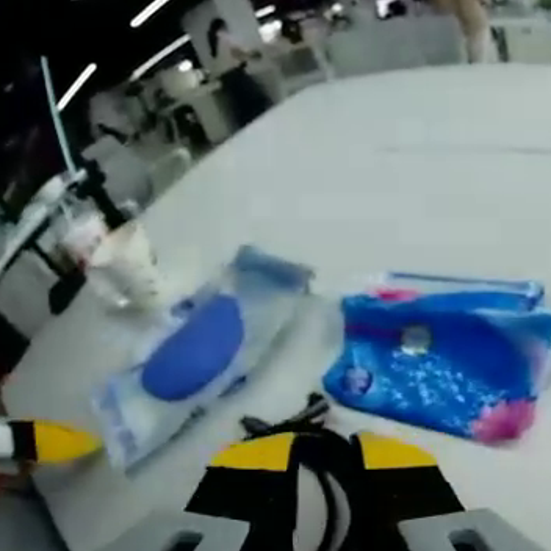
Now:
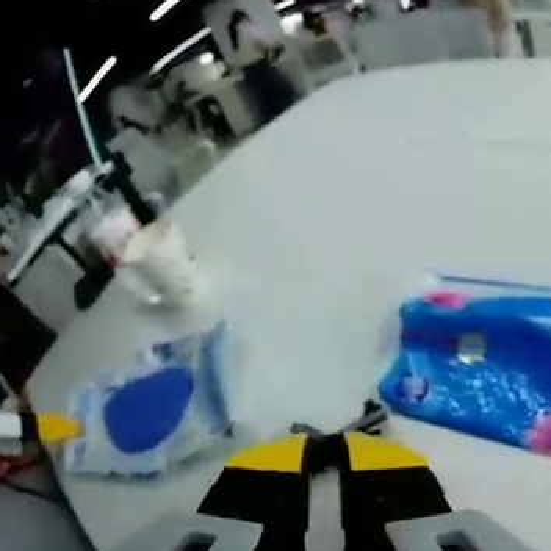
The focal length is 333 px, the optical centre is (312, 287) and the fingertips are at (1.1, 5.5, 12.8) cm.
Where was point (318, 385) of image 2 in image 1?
[268, 380]
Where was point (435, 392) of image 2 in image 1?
[379, 383]
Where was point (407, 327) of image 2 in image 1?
[350, 321]
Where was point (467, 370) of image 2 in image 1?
[410, 362]
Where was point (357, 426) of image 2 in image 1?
[301, 417]
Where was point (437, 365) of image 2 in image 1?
[381, 358]
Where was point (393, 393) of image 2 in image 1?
[337, 385]
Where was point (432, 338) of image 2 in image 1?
[377, 332]
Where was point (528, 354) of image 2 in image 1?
[475, 346]
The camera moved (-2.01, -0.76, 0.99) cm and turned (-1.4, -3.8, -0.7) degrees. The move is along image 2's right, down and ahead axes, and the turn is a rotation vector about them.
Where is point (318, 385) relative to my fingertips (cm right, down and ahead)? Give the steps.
Match in image 1: (268, 380)
Lens distortion: small
Corrected for the turn = (268, 380) rotated by (1.4, 3.8, 0.7) degrees = (289, 370)
Parallax in x = 289 - 318 = -29 px
Pixels from centre = 289 - 312 = -23 px
Depth = (focal length * move right - pixels from centre * move ahead) / parallax = (333 * (-2.01) - (-23) * 0.99) / (-29) = (-669.33 - (-22.77)) / (-29) = -646.56 / (-29) = 22.3 cm
Right of the camera ≈ 0.4 cm
Down from the camera ≈ 6.8 cm
Offset = (right, down, depth) - fingertips = (0.4, 6.8, 22.3) - (1.1, 5.5, 12.8) = (-0.7, 1.3, 9.5) cm
Between the fingers? no
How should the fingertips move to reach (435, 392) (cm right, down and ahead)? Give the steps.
Match in image 1: (379, 383)
Lens distortion: too large to triangulate
Depth ≈ 17.6 cm
Right of the camera ≈ 7.1 cm
Down from the camera ≈ 6.0 cm
Offset = (right, down, depth) - fingertips = (7.1, 6.0, 17.6) - (1.1, 5.5, 12.8) = (6.0, 0.5, 4.8) cm
Between the fingers? no
